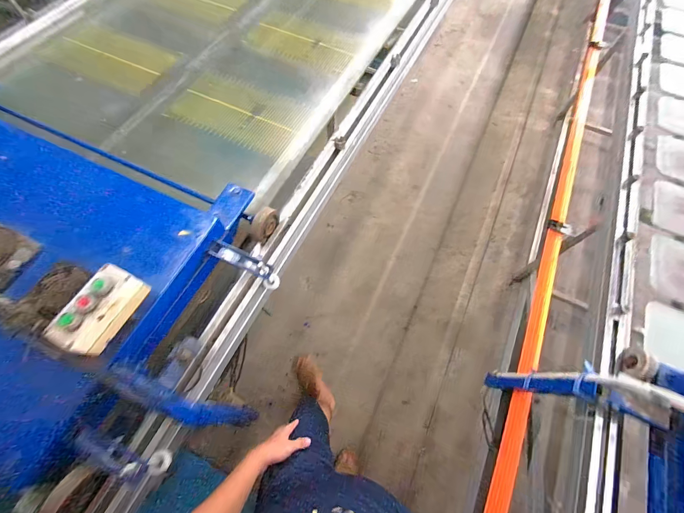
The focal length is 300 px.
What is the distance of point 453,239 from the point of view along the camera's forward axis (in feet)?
5.545

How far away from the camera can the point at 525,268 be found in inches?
59.61

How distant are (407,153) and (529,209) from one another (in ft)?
2.713

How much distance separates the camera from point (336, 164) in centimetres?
93.3

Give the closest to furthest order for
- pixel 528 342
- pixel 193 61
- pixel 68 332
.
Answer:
pixel 68 332
pixel 528 342
pixel 193 61

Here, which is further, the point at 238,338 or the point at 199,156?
the point at 199,156

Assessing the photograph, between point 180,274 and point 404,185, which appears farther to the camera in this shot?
point 404,185

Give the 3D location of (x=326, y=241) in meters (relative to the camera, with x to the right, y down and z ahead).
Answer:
(-0.087, -0.080, 1.626)

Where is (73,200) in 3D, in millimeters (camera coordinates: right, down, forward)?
(-650, -137, 722)

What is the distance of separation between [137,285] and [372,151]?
1.659 meters

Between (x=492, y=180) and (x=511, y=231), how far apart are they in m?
0.399

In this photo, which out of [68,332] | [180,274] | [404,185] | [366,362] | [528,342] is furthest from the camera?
[404,185]

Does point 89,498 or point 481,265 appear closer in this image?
point 89,498

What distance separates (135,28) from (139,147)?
67.9 centimetres

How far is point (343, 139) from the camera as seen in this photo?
3.099 ft

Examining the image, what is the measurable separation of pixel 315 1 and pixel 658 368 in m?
1.796

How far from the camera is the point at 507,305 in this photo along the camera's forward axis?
1.494m

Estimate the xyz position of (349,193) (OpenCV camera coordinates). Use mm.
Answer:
(46, -380, 1790)

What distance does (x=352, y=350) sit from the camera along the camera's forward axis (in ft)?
4.733

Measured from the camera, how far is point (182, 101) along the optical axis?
1029 mm

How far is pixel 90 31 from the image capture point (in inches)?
44.75

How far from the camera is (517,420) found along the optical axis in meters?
0.863

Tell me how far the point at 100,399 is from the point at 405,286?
128.1 centimetres
